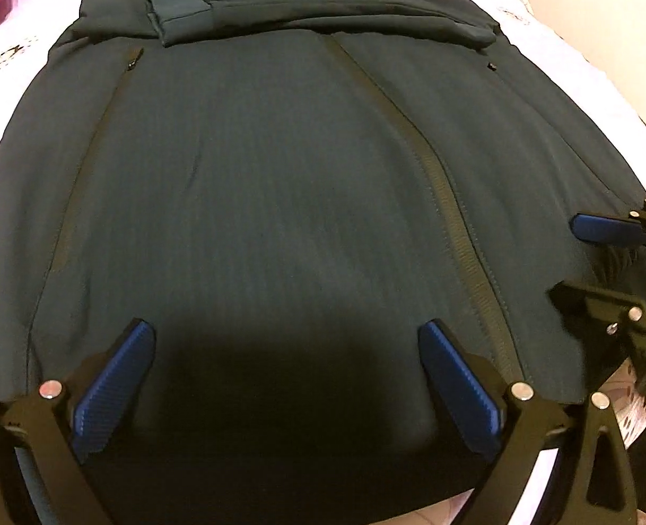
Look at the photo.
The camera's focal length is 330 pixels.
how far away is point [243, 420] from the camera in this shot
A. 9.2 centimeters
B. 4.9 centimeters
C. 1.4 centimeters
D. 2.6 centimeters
A.
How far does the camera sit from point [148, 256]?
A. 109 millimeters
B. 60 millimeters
A.
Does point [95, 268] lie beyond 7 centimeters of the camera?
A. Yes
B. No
A.
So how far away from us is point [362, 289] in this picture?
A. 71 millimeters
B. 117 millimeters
B.
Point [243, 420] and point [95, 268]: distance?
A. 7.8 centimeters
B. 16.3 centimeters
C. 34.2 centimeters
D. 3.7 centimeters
A.
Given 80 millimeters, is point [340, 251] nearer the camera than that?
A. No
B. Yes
A.
